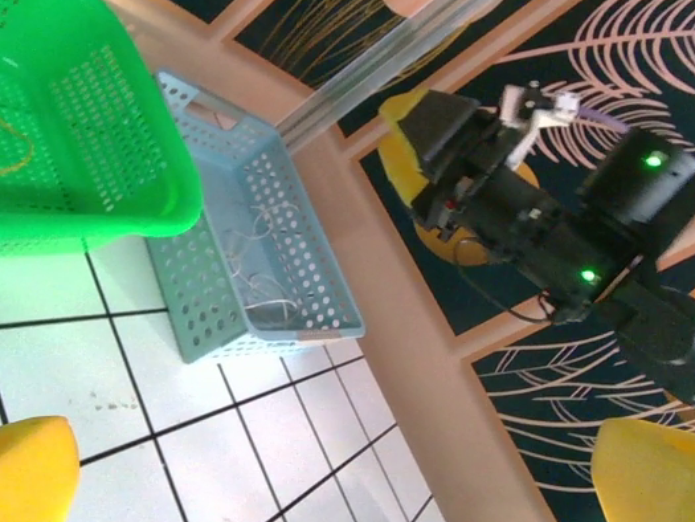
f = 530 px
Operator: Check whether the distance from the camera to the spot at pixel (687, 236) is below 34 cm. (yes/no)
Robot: No
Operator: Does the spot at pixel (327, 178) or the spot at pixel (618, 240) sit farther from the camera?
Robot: spot at pixel (327, 178)
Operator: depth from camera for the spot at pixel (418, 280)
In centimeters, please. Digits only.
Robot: 78.1
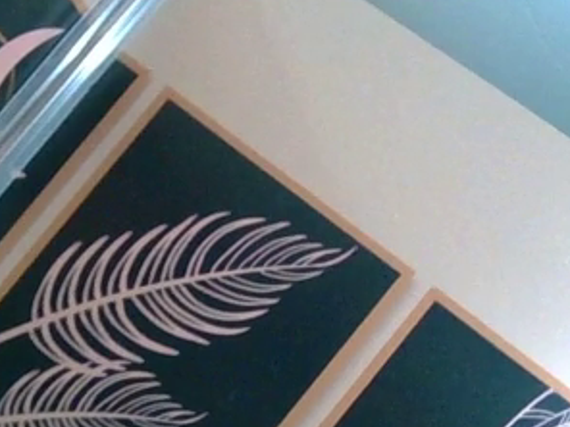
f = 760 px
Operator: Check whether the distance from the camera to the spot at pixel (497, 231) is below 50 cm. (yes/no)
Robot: No
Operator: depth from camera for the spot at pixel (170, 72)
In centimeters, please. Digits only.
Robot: 82.5
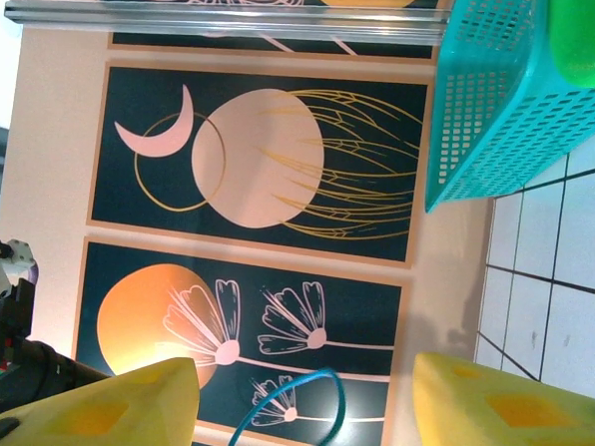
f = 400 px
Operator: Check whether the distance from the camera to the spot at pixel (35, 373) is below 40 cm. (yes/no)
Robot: Yes
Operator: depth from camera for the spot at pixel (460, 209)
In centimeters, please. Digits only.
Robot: 66.7
